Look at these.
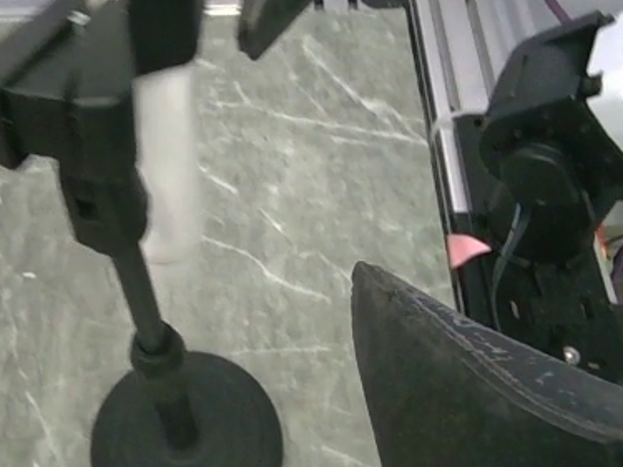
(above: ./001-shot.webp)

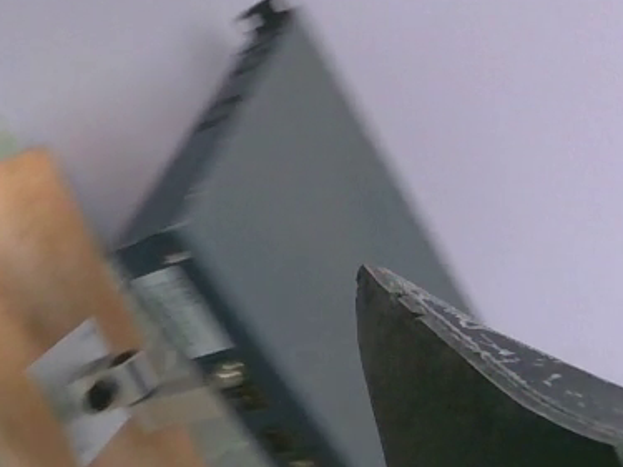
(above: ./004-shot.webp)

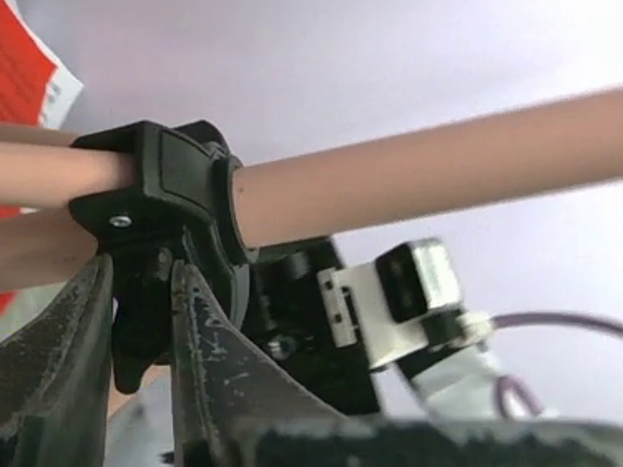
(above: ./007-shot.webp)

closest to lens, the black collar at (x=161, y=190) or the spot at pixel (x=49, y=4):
the black collar at (x=161, y=190)
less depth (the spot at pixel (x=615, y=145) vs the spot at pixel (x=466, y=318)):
the spot at pixel (x=615, y=145)
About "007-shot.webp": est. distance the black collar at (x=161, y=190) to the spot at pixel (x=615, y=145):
9 cm
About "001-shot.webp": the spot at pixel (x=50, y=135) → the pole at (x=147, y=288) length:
9 cm
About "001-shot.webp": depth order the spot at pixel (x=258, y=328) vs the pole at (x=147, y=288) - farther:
the spot at pixel (x=258, y=328)
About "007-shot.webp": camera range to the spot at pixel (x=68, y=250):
16 cm
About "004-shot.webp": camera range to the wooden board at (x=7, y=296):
58 cm
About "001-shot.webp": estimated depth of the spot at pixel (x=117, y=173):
16 cm
